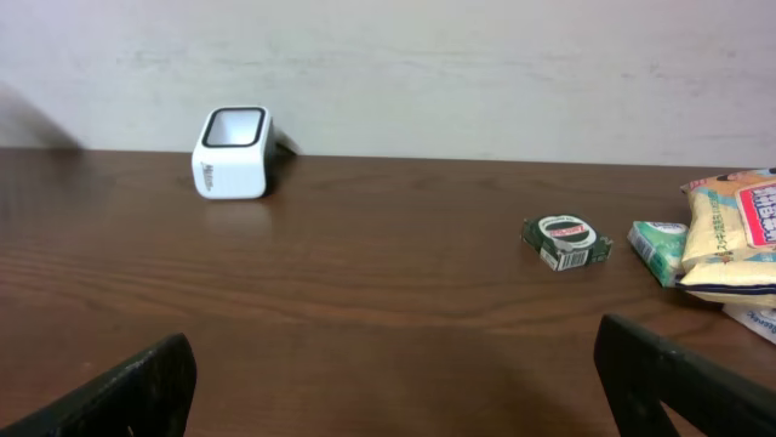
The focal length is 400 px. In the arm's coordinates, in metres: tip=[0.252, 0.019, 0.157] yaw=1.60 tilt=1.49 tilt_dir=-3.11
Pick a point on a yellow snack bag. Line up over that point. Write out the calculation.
Yellow snack bag: at (729, 260)
Where the gripper would land: below the image
Offset right in the image ~ 0.269 m
Offset up in the image ~ 0.185 m
Image right, in the arm's axes = (cos(yaw), sin(yaw)) = (cos(1.60), sin(1.60)) = (-0.029, 1.000)
Image up, in the arm's axes = (-sin(yaw), cos(yaw)) = (-1.000, -0.029)
Move = offset right * image right + offset up * image up = 0.269 * (-0.029, 1.000) + 0.185 * (-1.000, -0.029) = (-0.193, 0.264) m
Goal = tip + move = (0.252, 0.019) + (-0.193, 0.264) = (0.059, 0.283) m
Length of the move = sqrt((-0.193)**2 + 0.264**2) = 0.327 m
Already lined up (within 0.02 m)? 0.327 >= 0.02, so no
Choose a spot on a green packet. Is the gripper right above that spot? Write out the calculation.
Green packet: at (658, 238)
Where the gripper would land: below the image
Offset right in the image ~ 0.265 m
Offset up in the image ~ 0.256 m
Image right, in the arm's axes = (cos(yaw), sin(yaw)) = (cos(1.60), sin(1.60)) = (-0.029, 1.000)
Image up, in the arm's axes = (-sin(yaw), cos(yaw)) = (-1.000, -0.029)
Move = offset right * image right + offset up * image up = 0.265 * (-0.029, 1.000) + 0.256 * (-1.000, -0.029) = (-0.264, 0.258) m
Goal = tip + move = (0.252, 0.019) + (-0.264, 0.258) = (-0.012, 0.277) m
Length of the move = sqrt((-0.264)**2 + 0.258**2) = 0.369 m
Lined up (within 0.02 m)? 0.369 >= 0.02, so no
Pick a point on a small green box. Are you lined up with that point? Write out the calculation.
Small green box: at (564, 238)
Where the gripper would land: below the image
Offset right in the image ~ 0.176 m
Offset up in the image ~ 0.261 m
Image right, in the arm's axes = (cos(yaw), sin(yaw)) = (cos(1.60), sin(1.60)) = (-0.029, 1.000)
Image up, in the arm's axes = (-sin(yaw), cos(yaw)) = (-1.000, -0.029)
Move = offset right * image right + offset up * image up = 0.176 * (-0.029, 1.000) + 0.261 * (-1.000, -0.029) = (-0.266, 0.168) m
Goal = tip + move = (0.252, 0.019) + (-0.266, 0.168) = (-0.014, 0.187) m
Length of the move = sqrt((-0.266)**2 + 0.168**2) = 0.315 m
Lined up (within 0.02 m)? 0.315 >= 0.02, so no
